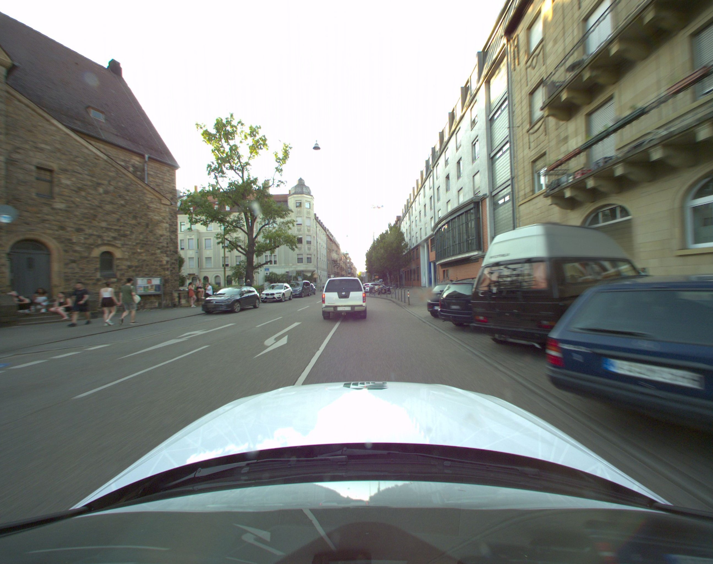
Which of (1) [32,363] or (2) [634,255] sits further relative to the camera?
(2) [634,255]

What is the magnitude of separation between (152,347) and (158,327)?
4.24m

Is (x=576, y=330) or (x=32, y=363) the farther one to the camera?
(x=32, y=363)

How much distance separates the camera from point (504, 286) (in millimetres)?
5737

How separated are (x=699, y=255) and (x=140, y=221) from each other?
23866 mm

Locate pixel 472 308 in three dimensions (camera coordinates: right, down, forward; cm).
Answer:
(246, 61, 590)

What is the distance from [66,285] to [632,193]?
23.7m

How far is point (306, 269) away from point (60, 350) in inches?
1764

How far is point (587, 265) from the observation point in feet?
17.3

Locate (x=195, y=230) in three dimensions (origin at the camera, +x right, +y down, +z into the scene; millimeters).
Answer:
(-32225, -9470, 51771)

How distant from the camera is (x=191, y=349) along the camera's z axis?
644cm

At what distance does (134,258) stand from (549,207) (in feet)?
74.3

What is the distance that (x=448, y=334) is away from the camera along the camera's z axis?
7.60 metres

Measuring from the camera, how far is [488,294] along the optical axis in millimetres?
5404

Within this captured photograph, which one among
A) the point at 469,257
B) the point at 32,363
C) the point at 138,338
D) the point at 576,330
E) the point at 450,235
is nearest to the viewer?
the point at 576,330

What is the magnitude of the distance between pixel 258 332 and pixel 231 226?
104 ft

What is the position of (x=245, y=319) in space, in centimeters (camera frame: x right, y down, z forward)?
(-530, 174, 1220)

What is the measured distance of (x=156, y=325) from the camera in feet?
35.2

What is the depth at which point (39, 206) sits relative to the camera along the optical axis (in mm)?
12336

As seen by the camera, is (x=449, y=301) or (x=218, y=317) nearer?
(x=449, y=301)

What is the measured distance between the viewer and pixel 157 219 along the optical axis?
55.0ft

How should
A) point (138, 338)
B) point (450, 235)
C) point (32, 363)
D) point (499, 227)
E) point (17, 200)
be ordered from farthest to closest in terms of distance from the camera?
point (450, 235) → point (499, 227) → point (17, 200) → point (138, 338) → point (32, 363)

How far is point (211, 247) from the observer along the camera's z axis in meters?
52.4
